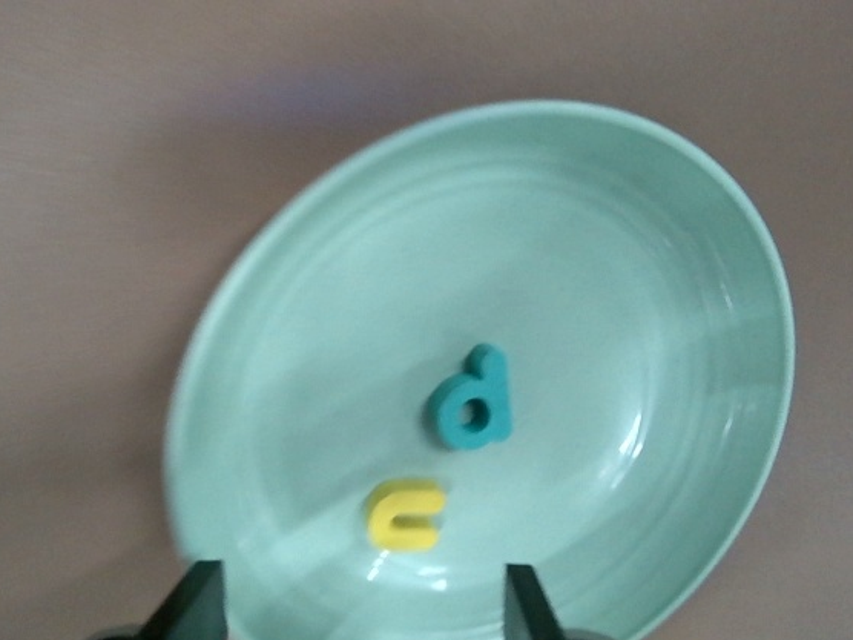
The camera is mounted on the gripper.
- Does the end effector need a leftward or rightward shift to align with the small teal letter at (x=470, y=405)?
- Right.
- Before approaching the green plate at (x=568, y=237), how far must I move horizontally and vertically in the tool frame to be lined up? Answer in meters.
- Right 0.060 m, then up 0.098 m.
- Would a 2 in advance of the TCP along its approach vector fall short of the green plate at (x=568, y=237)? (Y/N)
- N.
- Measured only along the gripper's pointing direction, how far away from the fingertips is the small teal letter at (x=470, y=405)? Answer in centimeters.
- ~3.1 cm.
